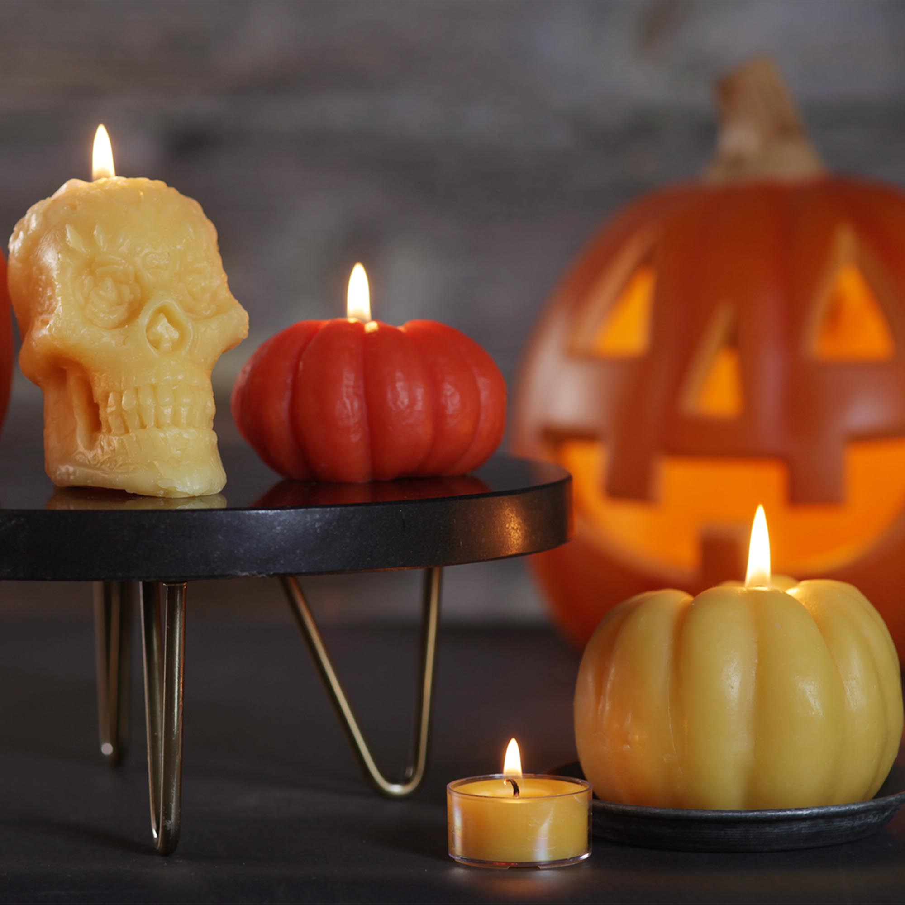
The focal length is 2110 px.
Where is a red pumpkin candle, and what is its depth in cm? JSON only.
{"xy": [370, 397], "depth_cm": 59.8}
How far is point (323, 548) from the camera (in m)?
0.54
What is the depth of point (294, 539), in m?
0.54
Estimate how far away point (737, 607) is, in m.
0.59
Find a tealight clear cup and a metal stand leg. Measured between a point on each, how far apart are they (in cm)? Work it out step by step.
Tealight clear cup: at (518, 820), depth: about 57.2 cm
Metal stand leg: at (163, 704), depth: about 58.2 cm
Gap in the image plane: about 10.2 cm
Depth gap = 58.2 - 57.2 = 1.0 cm
Straight-line distance = sqrt(gap in the image plane^2 + depth gap^2) = sqrt(10.2^2 + 1.0^2) = 10.2 cm
